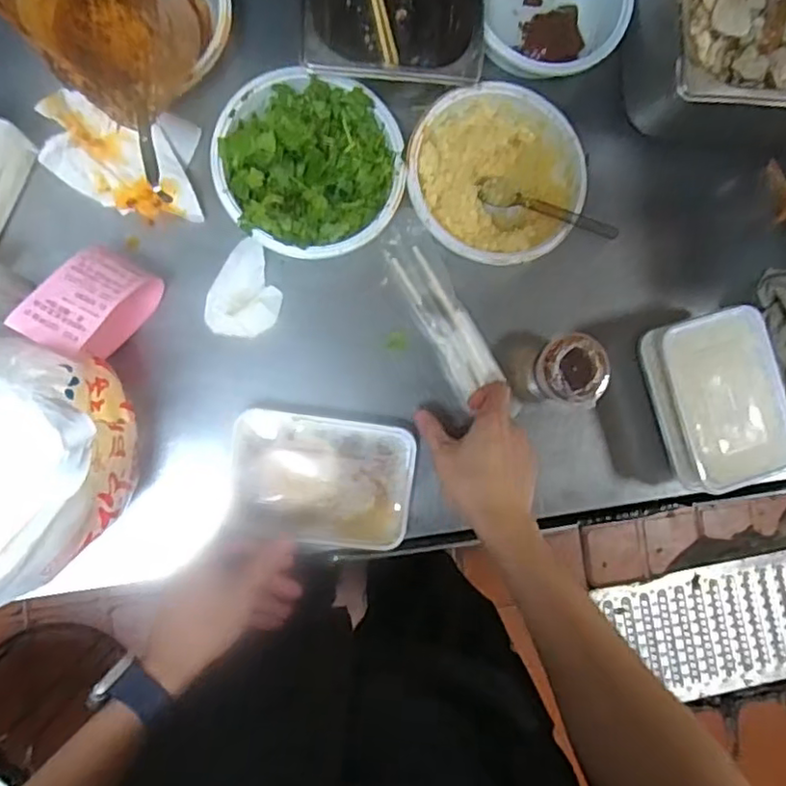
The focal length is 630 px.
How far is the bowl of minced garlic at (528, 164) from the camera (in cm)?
61.6
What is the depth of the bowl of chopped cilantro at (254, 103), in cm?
58.6
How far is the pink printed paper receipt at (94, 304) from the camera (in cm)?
53.1
